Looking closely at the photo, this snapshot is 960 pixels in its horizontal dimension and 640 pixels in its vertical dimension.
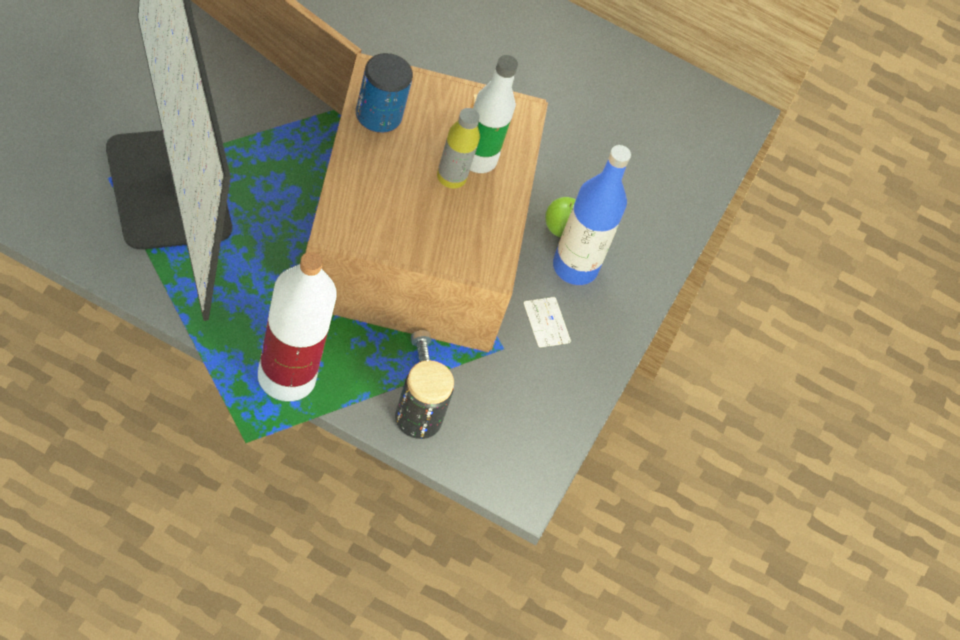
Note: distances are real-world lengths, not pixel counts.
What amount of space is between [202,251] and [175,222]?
0.783ft

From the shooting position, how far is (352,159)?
3.261 meters

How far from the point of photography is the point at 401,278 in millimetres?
3190

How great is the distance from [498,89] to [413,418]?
0.501m

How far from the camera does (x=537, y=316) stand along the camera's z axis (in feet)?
11.050

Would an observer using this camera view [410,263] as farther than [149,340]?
No

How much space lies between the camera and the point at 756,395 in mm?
4477

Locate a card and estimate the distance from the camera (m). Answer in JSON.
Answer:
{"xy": [547, 322], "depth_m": 3.365}

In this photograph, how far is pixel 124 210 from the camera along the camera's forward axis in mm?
3317

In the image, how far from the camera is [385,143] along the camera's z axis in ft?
10.793

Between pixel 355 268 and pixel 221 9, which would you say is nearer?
pixel 355 268

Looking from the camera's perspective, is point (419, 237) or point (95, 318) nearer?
point (419, 237)

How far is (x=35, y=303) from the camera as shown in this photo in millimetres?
4268

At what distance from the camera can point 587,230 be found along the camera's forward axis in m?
3.296

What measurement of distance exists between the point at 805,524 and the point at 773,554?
4.11 inches

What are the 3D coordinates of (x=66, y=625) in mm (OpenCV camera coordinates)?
(-757, 559, 3914)

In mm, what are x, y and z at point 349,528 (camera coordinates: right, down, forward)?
(-252, 403, 4130)

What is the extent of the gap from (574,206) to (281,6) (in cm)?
58.0
